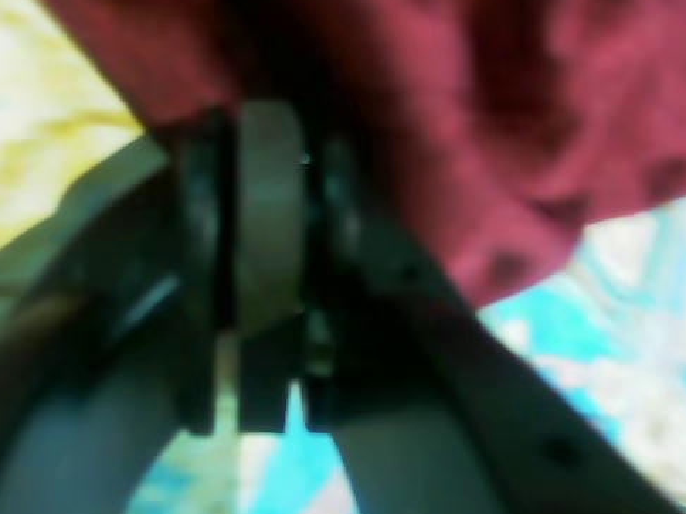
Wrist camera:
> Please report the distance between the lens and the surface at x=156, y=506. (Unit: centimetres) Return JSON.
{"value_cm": 11.8}
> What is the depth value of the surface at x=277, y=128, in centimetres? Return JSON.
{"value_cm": 9.8}
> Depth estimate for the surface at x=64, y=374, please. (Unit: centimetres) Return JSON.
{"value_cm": 7.0}
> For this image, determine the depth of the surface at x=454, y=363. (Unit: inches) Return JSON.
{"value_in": 3.0}
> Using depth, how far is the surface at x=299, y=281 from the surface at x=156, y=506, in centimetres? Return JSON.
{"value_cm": 4.6}
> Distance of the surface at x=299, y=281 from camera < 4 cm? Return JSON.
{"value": false}
